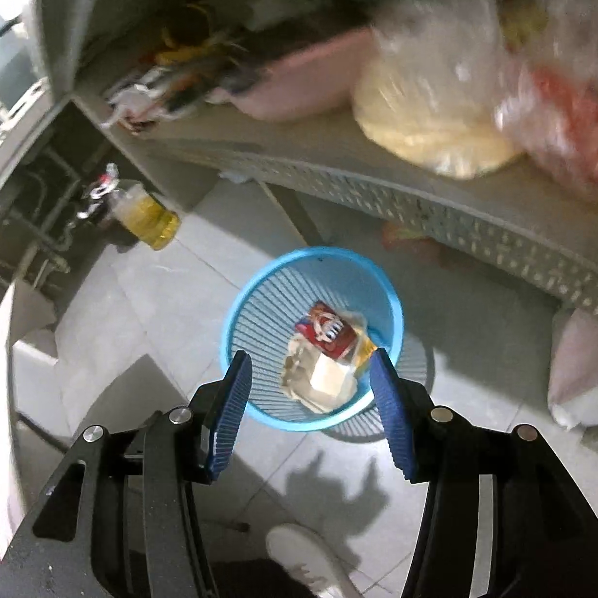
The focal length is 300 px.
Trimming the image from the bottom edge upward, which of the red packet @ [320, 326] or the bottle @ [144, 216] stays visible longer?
The bottle
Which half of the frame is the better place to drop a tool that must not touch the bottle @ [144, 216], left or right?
Right
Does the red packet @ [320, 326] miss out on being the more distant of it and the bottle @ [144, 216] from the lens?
Yes
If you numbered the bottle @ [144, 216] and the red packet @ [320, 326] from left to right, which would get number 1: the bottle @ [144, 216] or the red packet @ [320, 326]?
The bottle
